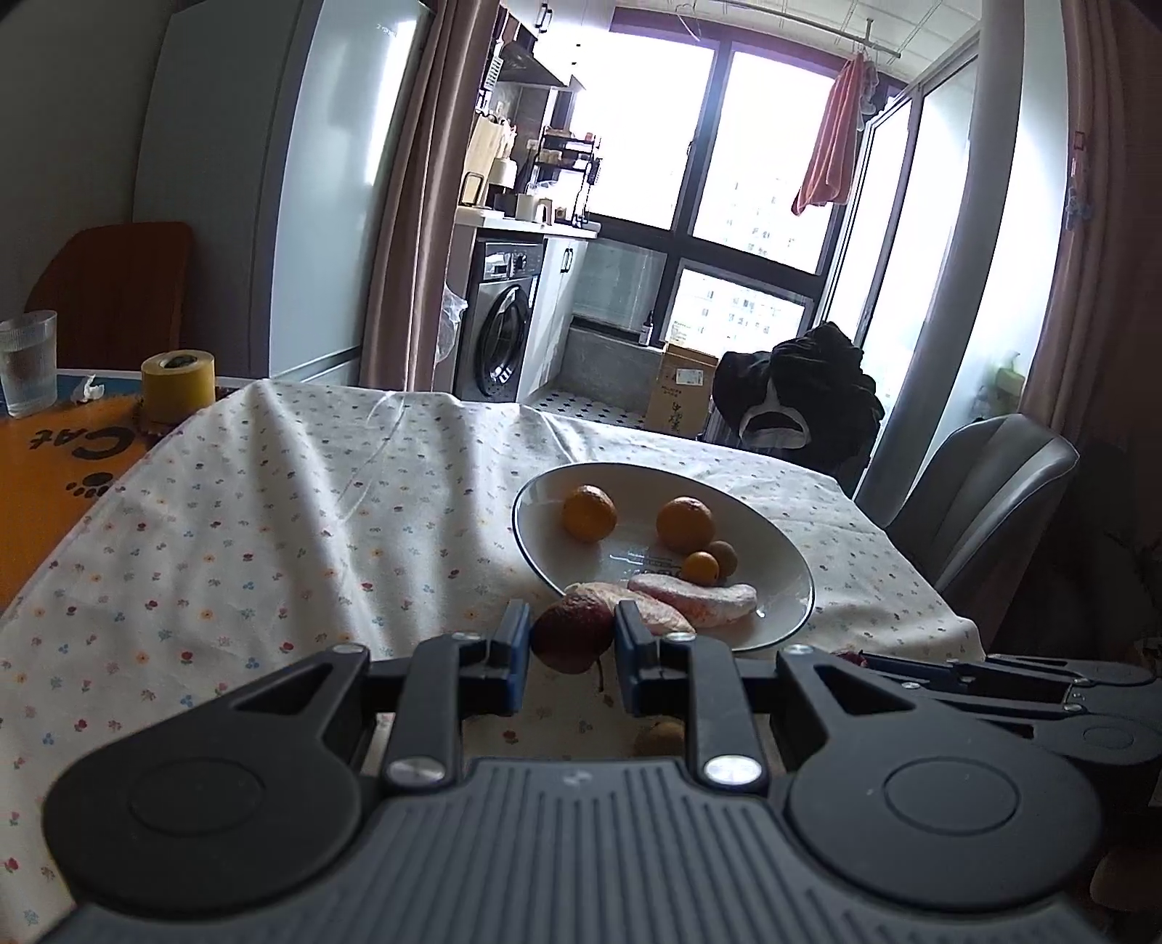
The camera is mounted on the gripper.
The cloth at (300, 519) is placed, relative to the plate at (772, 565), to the left in this shot.
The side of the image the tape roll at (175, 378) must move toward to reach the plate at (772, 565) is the right.
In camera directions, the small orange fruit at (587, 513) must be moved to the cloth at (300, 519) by 19.1 centimetres left, 0.4 centimetres down and 4.8 centimetres back.
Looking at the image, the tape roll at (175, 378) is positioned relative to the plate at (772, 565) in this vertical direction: up.
